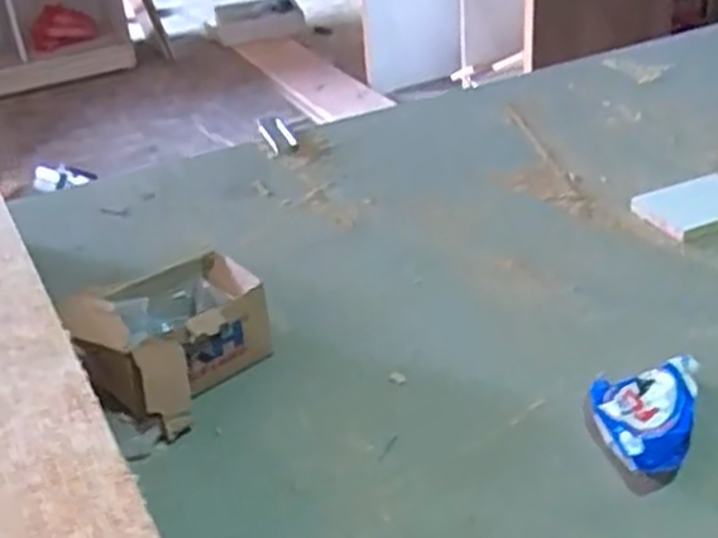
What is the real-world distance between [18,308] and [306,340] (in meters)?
0.301

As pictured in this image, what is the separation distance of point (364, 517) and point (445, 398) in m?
0.171

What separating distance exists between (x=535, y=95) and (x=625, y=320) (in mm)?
754

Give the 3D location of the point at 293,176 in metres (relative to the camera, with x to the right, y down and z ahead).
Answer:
(-0.098, -0.141, 1.398)

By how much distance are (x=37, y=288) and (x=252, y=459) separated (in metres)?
0.279

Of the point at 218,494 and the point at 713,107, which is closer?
the point at 218,494

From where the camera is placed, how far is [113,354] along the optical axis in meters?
0.877

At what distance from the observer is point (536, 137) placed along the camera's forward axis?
1.455 meters

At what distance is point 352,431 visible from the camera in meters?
0.889

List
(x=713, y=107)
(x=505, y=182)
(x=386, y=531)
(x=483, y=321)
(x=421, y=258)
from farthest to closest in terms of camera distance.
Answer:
(x=713, y=107) > (x=505, y=182) > (x=421, y=258) > (x=483, y=321) > (x=386, y=531)

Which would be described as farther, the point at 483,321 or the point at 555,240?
the point at 555,240

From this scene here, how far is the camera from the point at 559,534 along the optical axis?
75.6cm

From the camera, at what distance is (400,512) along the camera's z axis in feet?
2.592

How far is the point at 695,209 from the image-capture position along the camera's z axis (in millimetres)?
1215

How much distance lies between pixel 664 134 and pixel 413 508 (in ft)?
2.946

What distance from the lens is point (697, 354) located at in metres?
0.920

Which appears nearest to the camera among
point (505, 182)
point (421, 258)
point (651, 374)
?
point (651, 374)

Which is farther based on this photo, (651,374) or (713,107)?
(713,107)

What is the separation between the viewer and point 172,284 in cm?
98.2

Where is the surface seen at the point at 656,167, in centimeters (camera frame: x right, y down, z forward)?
(43.3, -14.8, 134.2)

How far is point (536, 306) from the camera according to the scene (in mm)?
1027

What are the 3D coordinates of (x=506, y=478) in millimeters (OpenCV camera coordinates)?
(129, 183, 809)

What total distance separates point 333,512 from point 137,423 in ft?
0.758
